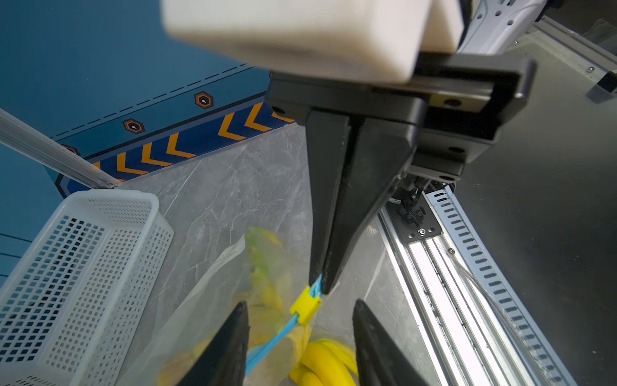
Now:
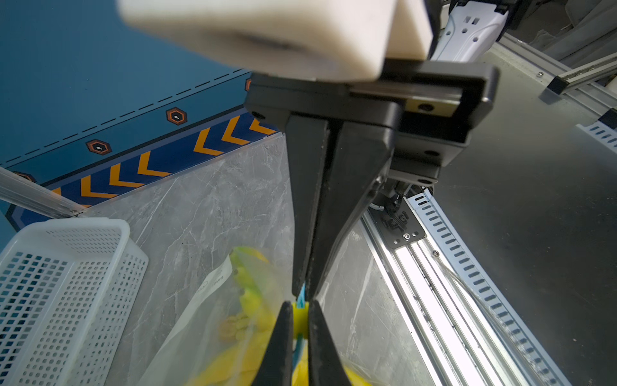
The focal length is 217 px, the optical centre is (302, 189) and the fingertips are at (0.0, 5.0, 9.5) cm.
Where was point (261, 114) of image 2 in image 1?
[281, 109]
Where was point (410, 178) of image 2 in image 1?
[431, 174]
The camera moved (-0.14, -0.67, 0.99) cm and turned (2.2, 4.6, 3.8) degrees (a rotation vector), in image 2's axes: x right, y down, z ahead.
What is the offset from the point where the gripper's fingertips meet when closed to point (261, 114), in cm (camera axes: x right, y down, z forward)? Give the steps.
Match in image 1: (281, 109)
Lens distortion: small
Corrected for the turn = (281, 109) rotated by (-2.2, -4.6, -3.8) degrees = (259, 120)
Disparity in y = 120 - 114 = 6 px, too small to triangulate
Depth ≈ 11.5 cm
Right of the camera ≈ -2.2 cm
Down from the camera ≈ -3.7 cm
From the fingertips = (right, down, depth) - fingertips = (-2.2, -3.7, 11.5) - (0.0, 5.0, 9.5) = (-2.2, -8.7, 2.0) cm
Between the fingers? no
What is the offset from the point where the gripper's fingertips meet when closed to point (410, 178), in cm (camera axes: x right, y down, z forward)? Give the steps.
Match in image 1: (431, 174)
Lens distortion: small
Corrected for the turn = (431, 174) rotated by (-2.2, -4.6, -3.8) degrees = (407, 175)
Disparity in x = 407 - 410 = -3 px, too small to triangulate
Depth ≈ 12.7 cm
Right of the camera = (x - centre x) × depth / focal length = (410 - 302) × 12.7 / 217 = 6.3 cm
Down from the camera = (y - centre y) × depth / focal length = (178 - 189) × 12.7 / 217 = -0.6 cm
From the fingertips = (right, down, depth) - fingertips = (6.3, -0.6, 12.7) - (0.0, 5.0, 9.5) = (6.3, -5.6, 3.2) cm
Between the fingers? no
